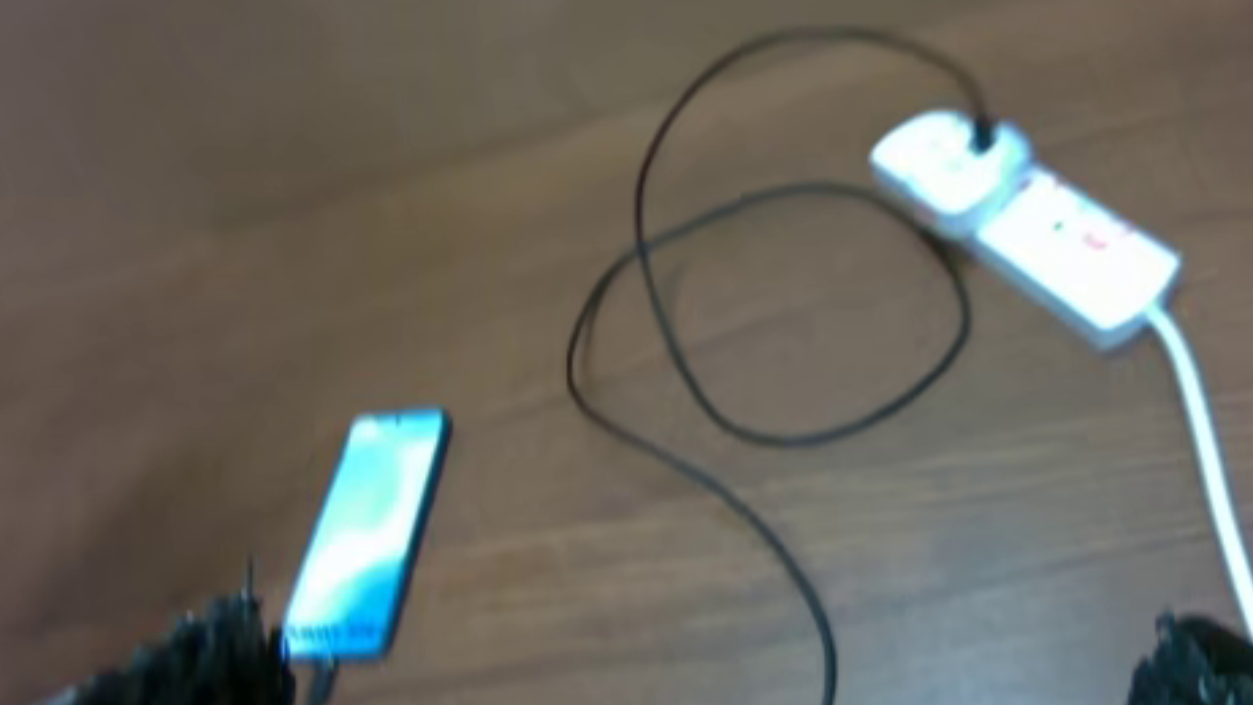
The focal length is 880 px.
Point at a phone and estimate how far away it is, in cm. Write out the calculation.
Pixel: (340, 622)
Endpoints: (330, 657), (398, 414)
Span in the image = sqrt((398 - 330)^2 + (657 - 414)^2) = 252 px
Real span: about 15.7 cm
Depth = focal length * real span / span in the image = 880 * 15.7 / 252 = 54.8 cm
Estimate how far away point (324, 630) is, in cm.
50.4
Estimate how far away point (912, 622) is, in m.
0.424
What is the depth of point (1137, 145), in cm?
55.7
